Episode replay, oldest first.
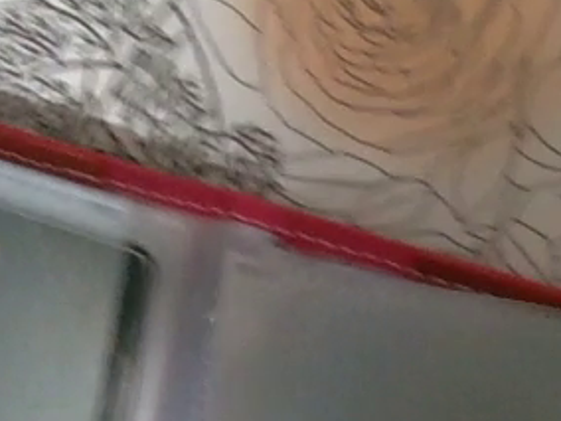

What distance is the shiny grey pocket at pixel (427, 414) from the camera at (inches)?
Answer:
The depth is 3.6 in.
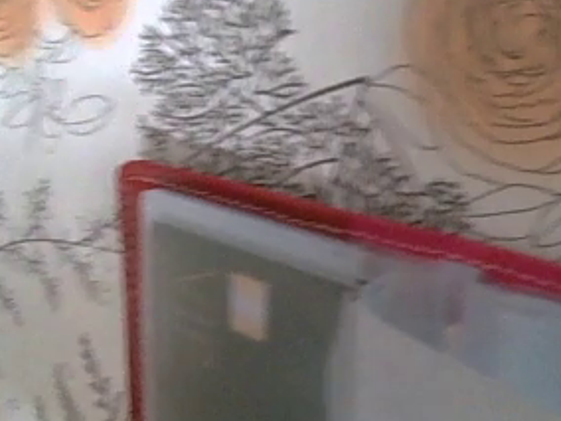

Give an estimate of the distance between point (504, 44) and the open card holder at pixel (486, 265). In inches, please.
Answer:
Roughly 1.2 in in a straight line.
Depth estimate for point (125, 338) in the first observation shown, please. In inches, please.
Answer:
Around 4.0 in.
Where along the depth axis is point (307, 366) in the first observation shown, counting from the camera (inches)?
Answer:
About 3.8 in.
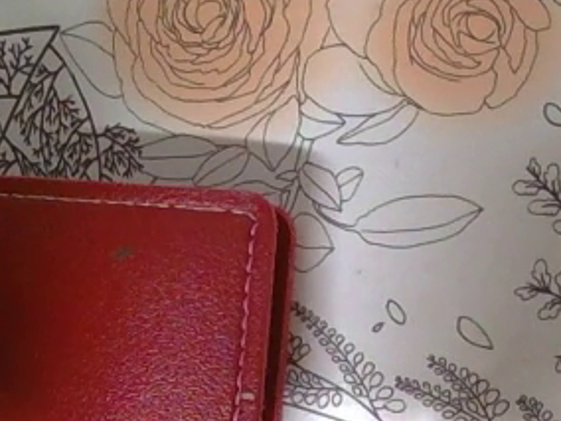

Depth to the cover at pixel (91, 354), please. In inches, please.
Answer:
Its depth is about 4.9 in.
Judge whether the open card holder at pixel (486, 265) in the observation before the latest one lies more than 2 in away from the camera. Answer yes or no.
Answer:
yes
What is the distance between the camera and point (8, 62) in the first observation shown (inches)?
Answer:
Point (8, 62) in the first observation shown sits about 4.5 in away.
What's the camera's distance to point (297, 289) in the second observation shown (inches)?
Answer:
About 5.1 in from the camera.
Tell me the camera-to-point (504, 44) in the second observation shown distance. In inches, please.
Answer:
About 4.2 in.
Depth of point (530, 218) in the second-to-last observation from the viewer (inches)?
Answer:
The depth is 4.2 in.
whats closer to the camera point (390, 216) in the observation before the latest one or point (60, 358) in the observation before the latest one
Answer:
The closer one is point (390, 216) in the observation before the latest one.
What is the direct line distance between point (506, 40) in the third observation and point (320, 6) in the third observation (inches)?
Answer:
The distance is about 1.2 in.
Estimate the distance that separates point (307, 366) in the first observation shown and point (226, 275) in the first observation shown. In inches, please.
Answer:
About 0.6 in, straight-line.
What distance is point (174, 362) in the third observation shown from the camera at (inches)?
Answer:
It's about 4.7 in away.
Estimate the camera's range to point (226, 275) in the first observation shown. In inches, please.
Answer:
Looks like 3.9 in.
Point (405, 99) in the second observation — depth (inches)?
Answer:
Approximately 4.7 in.
